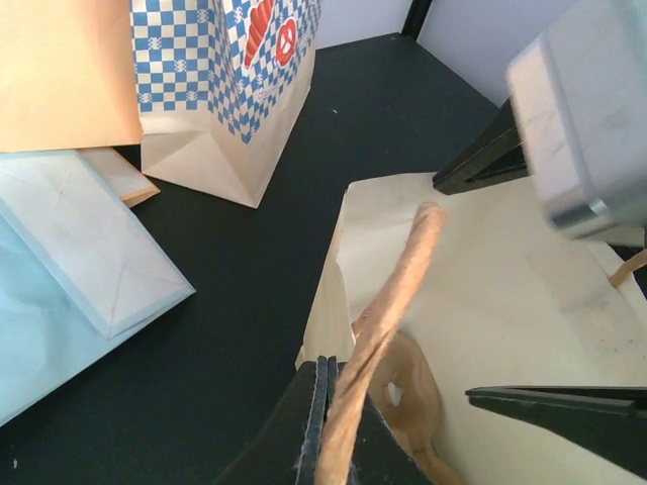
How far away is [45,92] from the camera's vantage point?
373mm

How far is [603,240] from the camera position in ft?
0.228

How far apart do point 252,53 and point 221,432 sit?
0.345 meters

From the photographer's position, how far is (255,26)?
35.2 centimetres

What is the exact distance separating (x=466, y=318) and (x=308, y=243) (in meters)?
0.226

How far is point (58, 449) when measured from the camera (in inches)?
12.66

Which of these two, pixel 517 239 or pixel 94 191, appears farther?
pixel 94 191

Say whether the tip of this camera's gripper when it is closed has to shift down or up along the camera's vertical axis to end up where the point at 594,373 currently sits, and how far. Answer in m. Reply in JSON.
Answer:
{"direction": "down", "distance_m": 0.035}

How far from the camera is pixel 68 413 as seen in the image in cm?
33.7

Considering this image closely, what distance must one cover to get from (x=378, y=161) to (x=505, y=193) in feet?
1.211

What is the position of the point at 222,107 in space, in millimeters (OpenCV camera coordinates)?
(-107, -145, 416)

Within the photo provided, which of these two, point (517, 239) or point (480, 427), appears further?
point (480, 427)

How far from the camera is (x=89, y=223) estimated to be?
38.1 centimetres

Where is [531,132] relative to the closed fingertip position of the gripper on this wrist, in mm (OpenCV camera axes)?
(39, -55, -20)

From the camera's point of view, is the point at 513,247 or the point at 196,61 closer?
the point at 513,247

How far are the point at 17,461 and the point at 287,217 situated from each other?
0.341 meters

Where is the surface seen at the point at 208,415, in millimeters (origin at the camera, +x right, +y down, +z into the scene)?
(-105, 154, 357)

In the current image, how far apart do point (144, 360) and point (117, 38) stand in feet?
1.047

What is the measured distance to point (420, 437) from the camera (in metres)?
0.342

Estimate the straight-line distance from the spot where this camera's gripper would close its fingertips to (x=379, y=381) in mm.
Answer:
305

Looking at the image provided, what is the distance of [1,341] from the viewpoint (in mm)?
325

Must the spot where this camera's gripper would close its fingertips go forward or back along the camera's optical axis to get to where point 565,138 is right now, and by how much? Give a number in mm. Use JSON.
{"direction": "back", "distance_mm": 27}

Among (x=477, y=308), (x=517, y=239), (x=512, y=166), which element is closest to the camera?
(x=512, y=166)

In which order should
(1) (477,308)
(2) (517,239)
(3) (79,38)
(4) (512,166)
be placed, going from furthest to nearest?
(3) (79,38)
(1) (477,308)
(2) (517,239)
(4) (512,166)

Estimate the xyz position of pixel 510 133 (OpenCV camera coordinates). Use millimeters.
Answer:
(67, -41, 144)

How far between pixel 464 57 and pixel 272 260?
2.083 ft

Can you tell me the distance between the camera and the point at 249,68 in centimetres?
36.8
